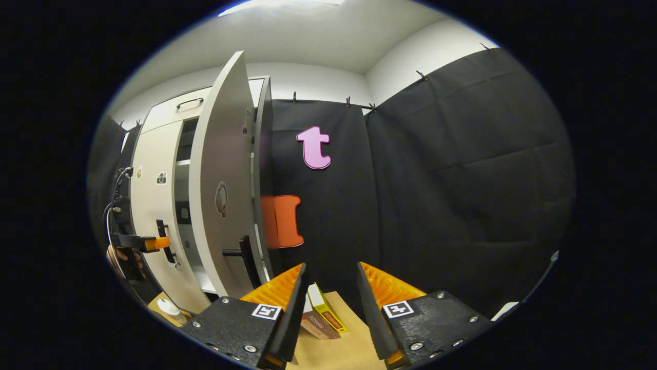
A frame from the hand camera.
depth reading for the spot at (359, 237):
34.9 in.
line length the spot at (413, 139) to the spot at (302, 85):
60.6 in.
the spot at (313, 194) z distance from camera:
34.7 in.
nearest pick (the spot at (461, 235), the spot at (302, 85)):
The spot at (461, 235).
the spot at (463, 146) camera depth:
18.9 in.
the spot at (349, 156) vs the spot at (413, 139) nearer:
The spot at (413, 139).
the spot at (313, 194) / the spot at (349, 156) distance:
13.1 in.
